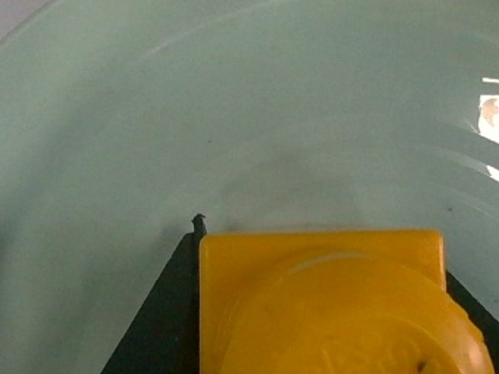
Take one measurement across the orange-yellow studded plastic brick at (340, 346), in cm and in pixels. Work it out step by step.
True size ≈ 3.2 cm
Opposite edges: (201, 346), (485, 346)
Size in the image = 485 − 201 = 284 px
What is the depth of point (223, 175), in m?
0.108
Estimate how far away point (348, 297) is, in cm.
6.4
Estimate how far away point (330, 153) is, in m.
0.109
